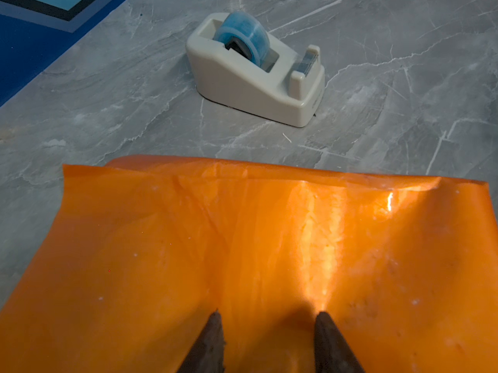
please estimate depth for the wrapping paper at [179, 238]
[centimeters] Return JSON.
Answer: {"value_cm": 11.4}
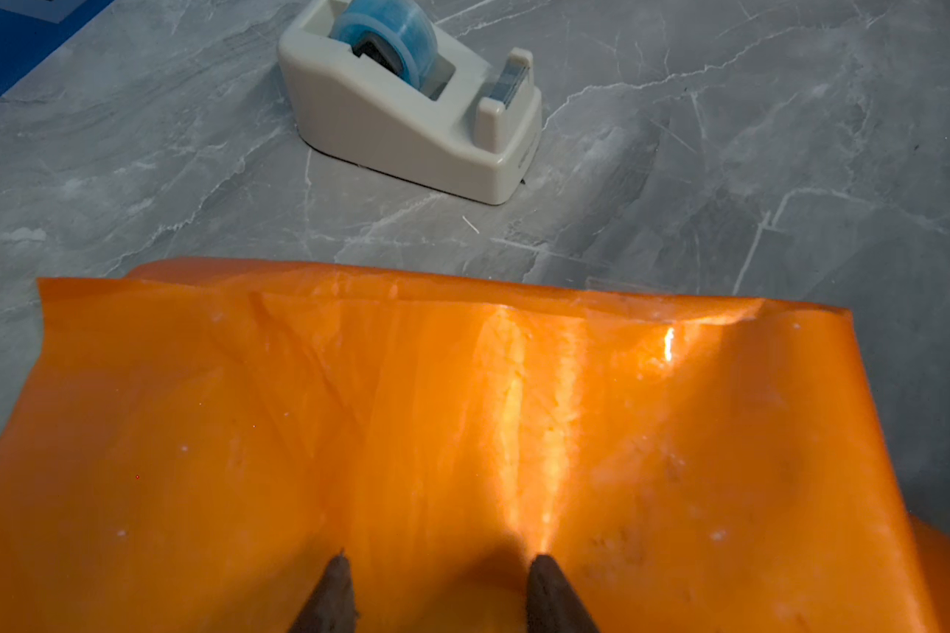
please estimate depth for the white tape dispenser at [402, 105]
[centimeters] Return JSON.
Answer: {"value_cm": 21.0}
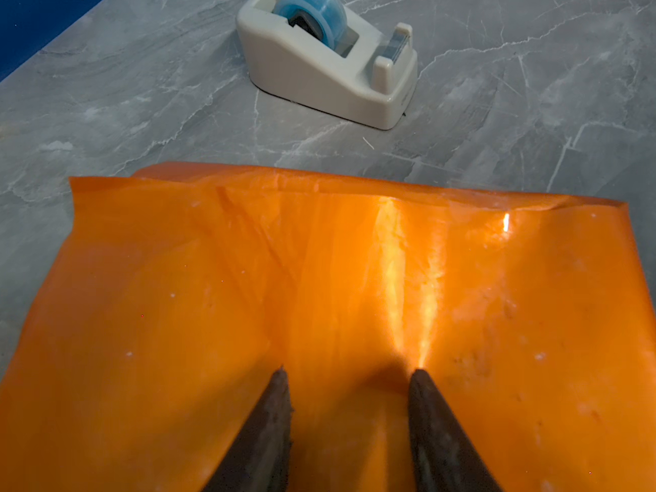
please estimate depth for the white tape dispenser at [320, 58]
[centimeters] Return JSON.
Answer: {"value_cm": 21.0}
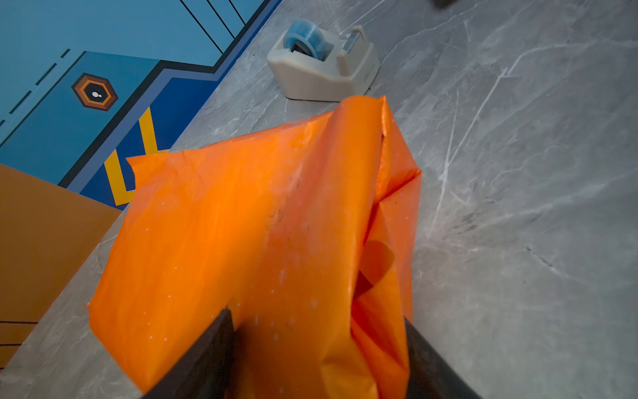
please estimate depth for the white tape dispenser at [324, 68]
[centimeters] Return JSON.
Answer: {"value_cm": 22.4}
